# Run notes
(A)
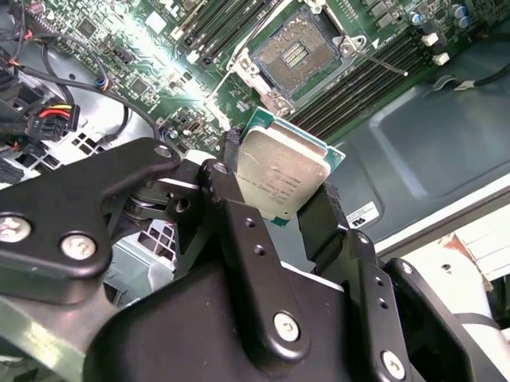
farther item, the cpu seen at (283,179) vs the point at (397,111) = the point at (397,111)
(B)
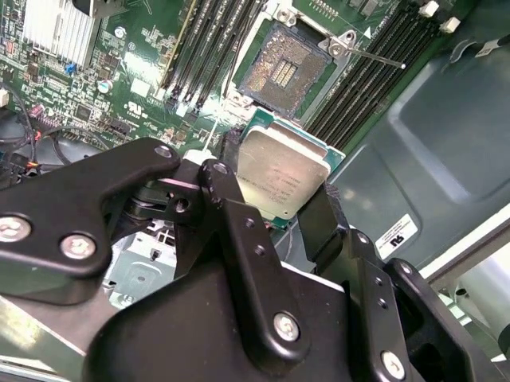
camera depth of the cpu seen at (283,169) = 14.6 cm
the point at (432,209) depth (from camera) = 18.2 cm
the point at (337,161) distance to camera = 15.3 cm
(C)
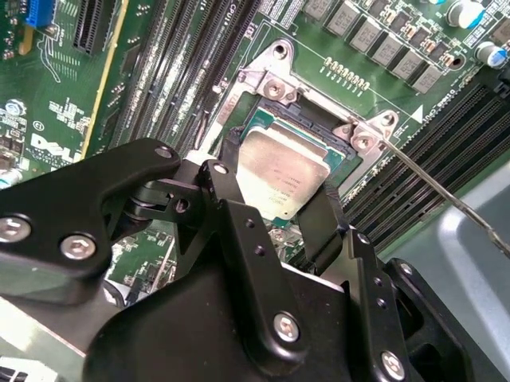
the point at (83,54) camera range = 13.0 cm
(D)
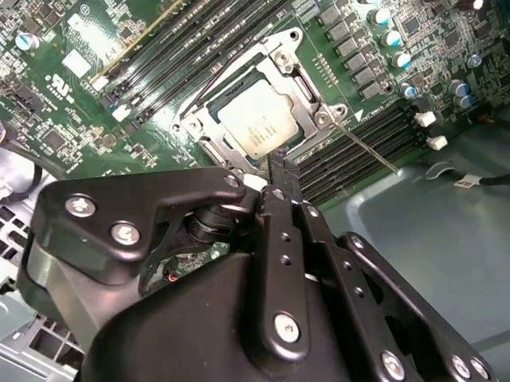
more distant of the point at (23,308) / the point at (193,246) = the point at (23,308)
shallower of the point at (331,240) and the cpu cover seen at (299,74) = the point at (331,240)
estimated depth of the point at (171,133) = 21.4 cm
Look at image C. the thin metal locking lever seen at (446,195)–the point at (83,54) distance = 14.9 cm
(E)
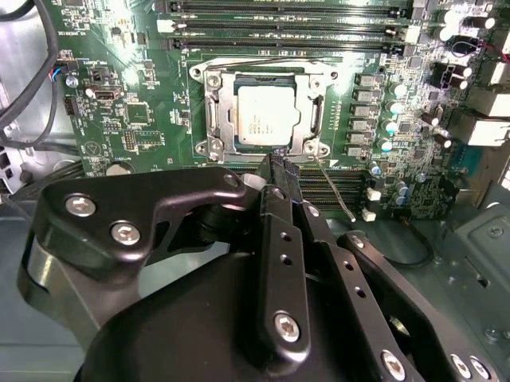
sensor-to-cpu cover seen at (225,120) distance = 22.4 cm
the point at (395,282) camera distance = 10.1 cm
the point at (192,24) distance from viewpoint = 19.7 cm
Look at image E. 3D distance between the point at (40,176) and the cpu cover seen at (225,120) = 17.6 cm
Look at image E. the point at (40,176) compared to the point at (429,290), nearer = the point at (429,290)
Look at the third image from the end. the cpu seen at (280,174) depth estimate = 14.9 cm
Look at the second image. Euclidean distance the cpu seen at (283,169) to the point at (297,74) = 12.9 cm
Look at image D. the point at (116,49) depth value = 18.7 cm
